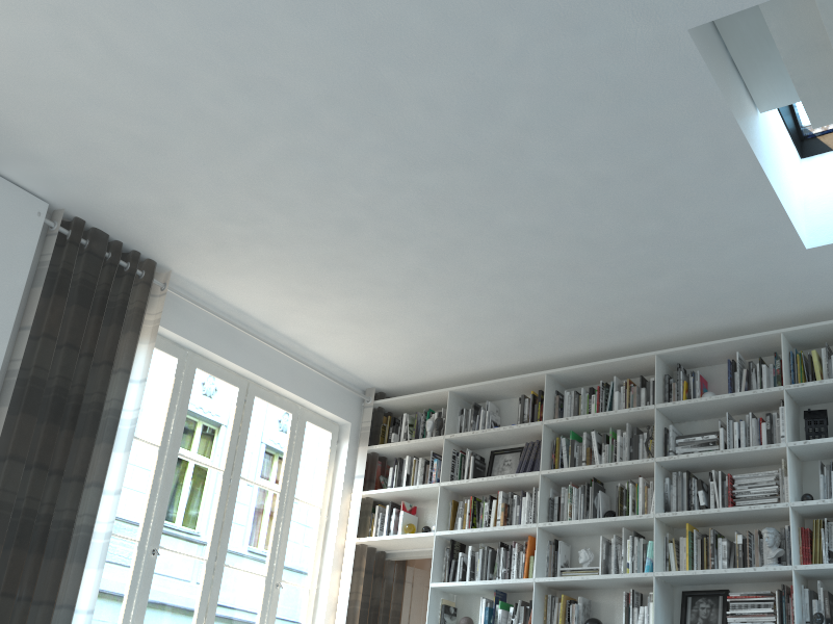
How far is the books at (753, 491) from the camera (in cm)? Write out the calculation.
Opposite edges: (734, 493), (777, 490)
Physical size ≈ 26.8 cm
Apparent size = sqrt((777 - 734)^2 + (493 - 490)^2) = 43 px
Focal length ≈ 920 px
Depth = focal length * physical size / apparent size = 920 * 26.8 / 43 = 573.4 cm
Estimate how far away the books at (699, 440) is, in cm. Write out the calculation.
Opposite edges: (675, 439), (718, 439)
Physical size ≈ 27.7 cm
Apparent size = 718 - 675 = 43 px
Depth = focal length * physical size / apparent size = 920 * 27.7 / 43 = 592.7 cm
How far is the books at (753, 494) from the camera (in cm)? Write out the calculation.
Opposite edges: (733, 497), (779, 494)
Physical size ≈ 28.3 cm
Apparent size = sqrt((779 - 733)^2 + (497 - 494)^2) = 46 px
Depth = focal length * physical size / apparent size = 920 * 28.3 / 46 = 566.0 cm
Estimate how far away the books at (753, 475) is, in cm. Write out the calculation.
Opposite edges: (734, 478), (778, 473)
Physical size ≈ 27.2 cm
Apparent size = sqrt((778 - 734)^2 + (478 - 473)^2) = 44 px
Depth = focal length * physical size / apparent size = 920 * 27.2 / 44 = 568.7 cm
